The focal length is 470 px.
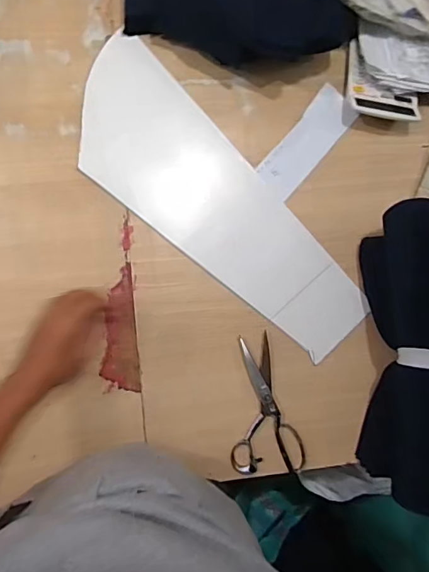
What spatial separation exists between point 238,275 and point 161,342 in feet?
0.517

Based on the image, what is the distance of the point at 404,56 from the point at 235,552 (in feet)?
2.420

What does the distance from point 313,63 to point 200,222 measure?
1.056 ft

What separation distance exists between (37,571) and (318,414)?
1.585ft

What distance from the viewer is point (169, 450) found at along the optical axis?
704 mm

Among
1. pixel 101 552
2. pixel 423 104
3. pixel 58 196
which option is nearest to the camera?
pixel 101 552

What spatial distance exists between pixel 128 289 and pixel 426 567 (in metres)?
0.650

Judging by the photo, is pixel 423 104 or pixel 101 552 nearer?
pixel 101 552

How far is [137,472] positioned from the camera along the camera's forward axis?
528 millimetres

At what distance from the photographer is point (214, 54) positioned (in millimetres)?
740

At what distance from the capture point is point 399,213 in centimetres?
67.0

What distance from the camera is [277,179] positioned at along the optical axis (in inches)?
28.96

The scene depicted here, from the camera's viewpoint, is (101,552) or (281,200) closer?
(101,552)

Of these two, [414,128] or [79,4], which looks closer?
[79,4]

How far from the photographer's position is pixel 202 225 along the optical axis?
0.727 m

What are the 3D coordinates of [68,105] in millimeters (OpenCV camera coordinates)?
(-220, -272, 691)

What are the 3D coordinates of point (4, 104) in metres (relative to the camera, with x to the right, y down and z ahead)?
(-0.313, -0.271, 0.680)

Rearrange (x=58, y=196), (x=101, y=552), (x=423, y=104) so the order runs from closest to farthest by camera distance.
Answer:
1. (x=101, y=552)
2. (x=58, y=196)
3. (x=423, y=104)

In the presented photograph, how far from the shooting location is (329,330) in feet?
2.446

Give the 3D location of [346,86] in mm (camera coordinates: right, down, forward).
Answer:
(213, -323, 756)

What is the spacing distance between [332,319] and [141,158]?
0.385 m

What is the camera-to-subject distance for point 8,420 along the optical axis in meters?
0.508

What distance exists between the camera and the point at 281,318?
0.737 meters
